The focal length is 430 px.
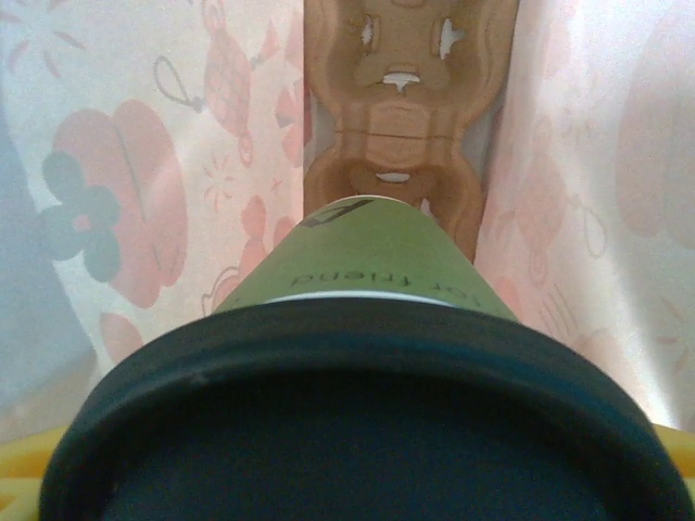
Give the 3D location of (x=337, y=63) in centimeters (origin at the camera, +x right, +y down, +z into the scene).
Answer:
(-0.6, -11.0, 23.1)

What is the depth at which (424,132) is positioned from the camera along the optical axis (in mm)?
235

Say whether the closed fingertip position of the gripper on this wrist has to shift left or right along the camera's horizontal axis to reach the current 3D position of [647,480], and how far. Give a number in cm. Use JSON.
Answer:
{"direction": "right", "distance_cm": 3.9}

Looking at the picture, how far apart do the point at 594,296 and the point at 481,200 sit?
0.424 feet

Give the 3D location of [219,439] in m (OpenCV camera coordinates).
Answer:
(-0.017, 0.022, 0.054)

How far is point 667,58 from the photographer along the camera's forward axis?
9.8 centimetres

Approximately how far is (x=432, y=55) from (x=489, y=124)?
0.049 m

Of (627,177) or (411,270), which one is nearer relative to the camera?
(411,270)

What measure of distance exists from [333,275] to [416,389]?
23 mm

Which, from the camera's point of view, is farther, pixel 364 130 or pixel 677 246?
pixel 364 130

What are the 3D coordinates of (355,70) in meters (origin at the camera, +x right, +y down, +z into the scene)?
(0.004, -0.110, 0.238)

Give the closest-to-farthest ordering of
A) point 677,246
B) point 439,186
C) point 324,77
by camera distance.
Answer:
1. point 677,246
2. point 324,77
3. point 439,186

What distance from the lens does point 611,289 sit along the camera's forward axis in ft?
0.380

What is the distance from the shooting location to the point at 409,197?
26.2 centimetres

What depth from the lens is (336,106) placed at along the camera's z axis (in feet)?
0.776

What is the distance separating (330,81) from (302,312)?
0.673 feet

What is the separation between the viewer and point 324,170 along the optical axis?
9.88 inches

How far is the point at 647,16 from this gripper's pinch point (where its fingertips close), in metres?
0.122

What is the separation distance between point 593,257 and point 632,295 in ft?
0.071

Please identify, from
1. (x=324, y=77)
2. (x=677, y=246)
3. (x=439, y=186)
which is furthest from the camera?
(x=439, y=186)

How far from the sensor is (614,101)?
11.9 cm

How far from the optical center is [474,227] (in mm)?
251

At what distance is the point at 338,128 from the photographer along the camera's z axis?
0.791ft

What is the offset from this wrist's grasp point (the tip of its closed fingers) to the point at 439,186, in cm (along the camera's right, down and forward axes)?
(5.2, -8.2, 16.1)

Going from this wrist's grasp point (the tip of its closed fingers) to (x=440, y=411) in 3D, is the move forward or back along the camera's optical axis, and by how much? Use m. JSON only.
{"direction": "back", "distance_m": 0.038}

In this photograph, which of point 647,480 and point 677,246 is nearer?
point 647,480
